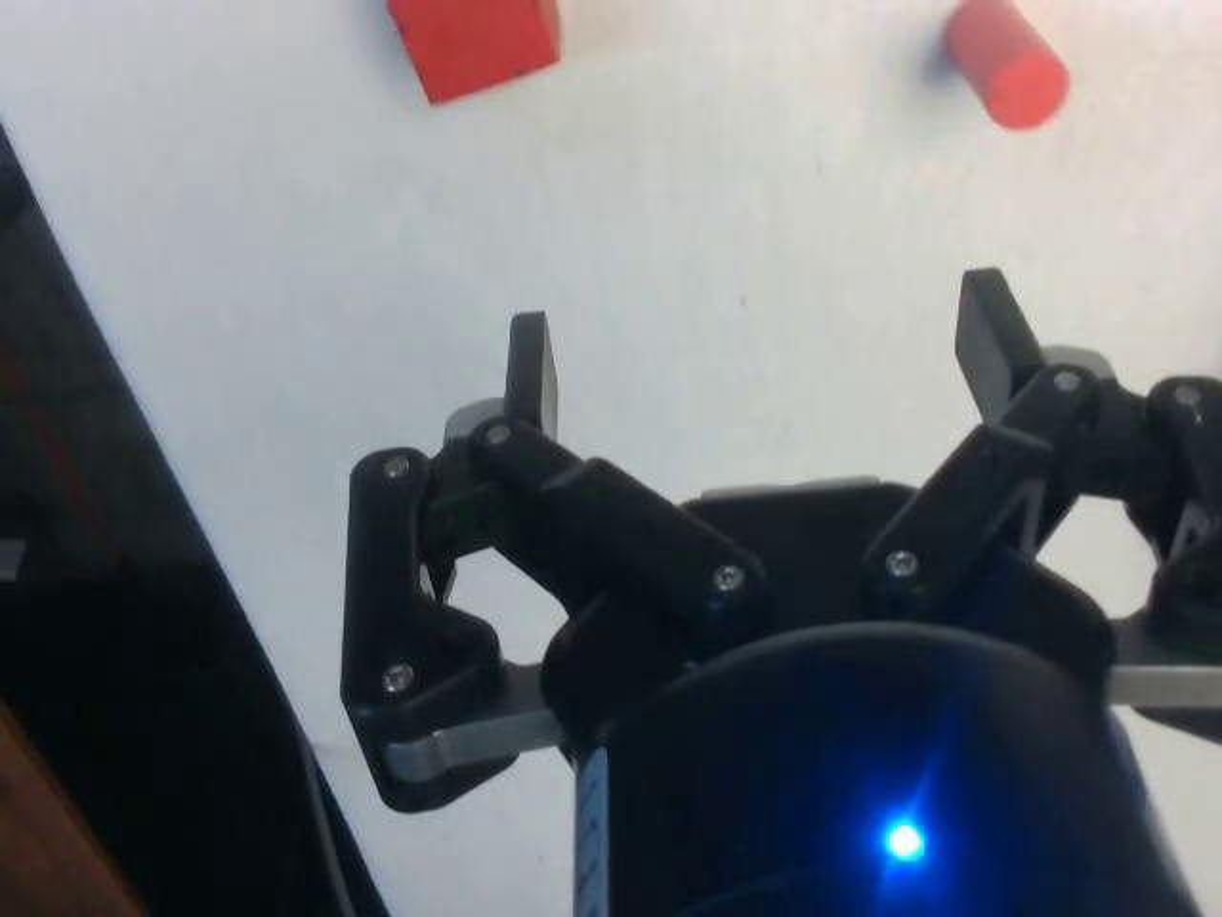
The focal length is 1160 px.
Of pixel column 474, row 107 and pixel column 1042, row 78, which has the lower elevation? Pixel column 474, row 107 is lower.
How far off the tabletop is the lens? The camera is at 458 mm.
